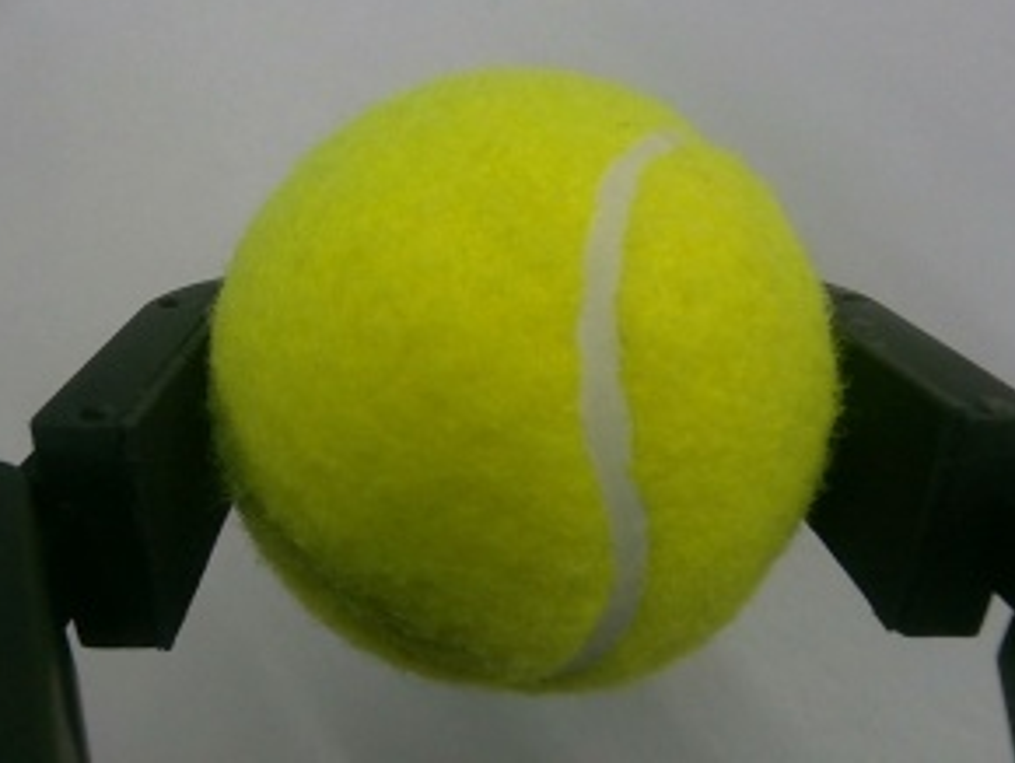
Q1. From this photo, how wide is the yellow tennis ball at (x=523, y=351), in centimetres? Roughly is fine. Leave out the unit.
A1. 6

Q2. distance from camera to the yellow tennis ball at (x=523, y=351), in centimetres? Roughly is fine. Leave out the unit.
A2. 6

